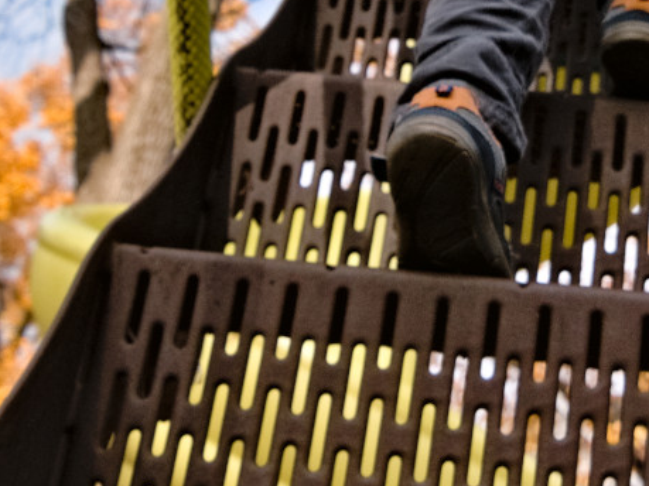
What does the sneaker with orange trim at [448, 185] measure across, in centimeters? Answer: The sneaker with orange trim at [448, 185]: about 8.2 cm.
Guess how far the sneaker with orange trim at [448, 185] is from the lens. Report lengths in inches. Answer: It's 49.1 in away.
